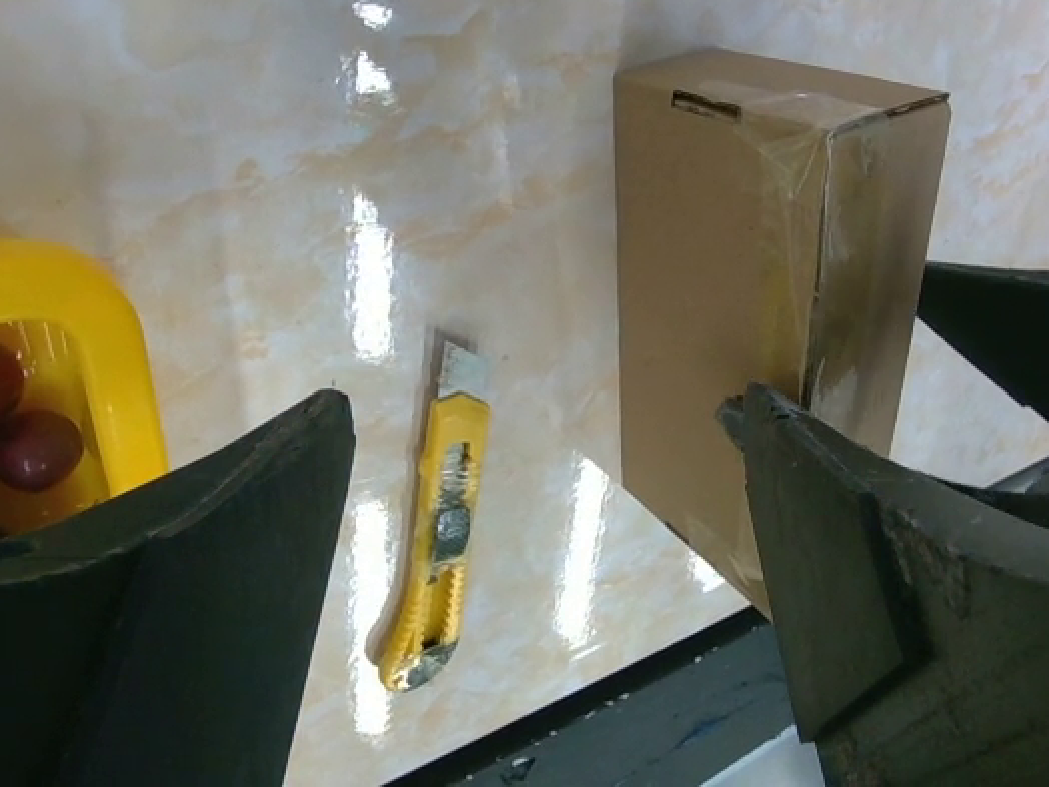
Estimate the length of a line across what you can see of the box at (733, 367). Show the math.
Actual size ≈ 18.2 cm
Edge pixels: (700, 553), (789, 62)
Size in the image = √((789 − 700)² + (553 − 62)²) = 499 px
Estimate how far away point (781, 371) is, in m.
0.232
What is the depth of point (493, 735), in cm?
36.8
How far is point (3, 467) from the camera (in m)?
0.183
